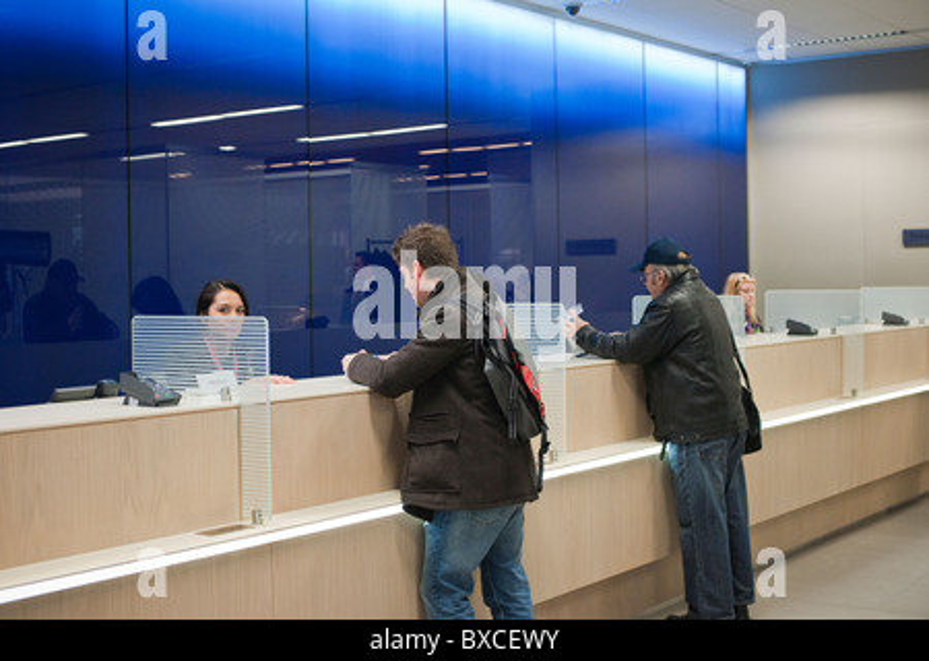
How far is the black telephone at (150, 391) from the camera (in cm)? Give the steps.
Opposite edges: (118, 381), (180, 401)
Physical size parallel to the image plane ≈ 17.5 cm
Size in the image = √((180 - 118)² + (401 - 381)²) = 65 px
Focal length ≈ 1150 px
Depth = focal length · physical size / size in the image = 1150 · 17.5 / 65 = 309.6 cm
